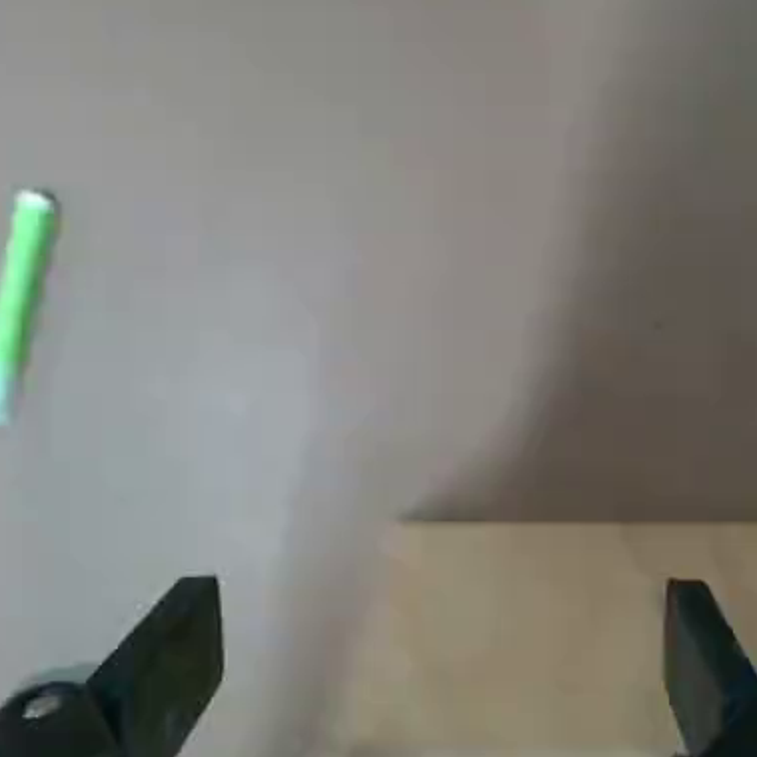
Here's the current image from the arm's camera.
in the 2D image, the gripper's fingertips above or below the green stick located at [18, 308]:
below
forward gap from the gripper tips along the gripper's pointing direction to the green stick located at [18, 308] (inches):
10.1
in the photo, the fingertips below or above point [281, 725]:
above
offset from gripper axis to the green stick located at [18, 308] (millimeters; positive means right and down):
-247, -35
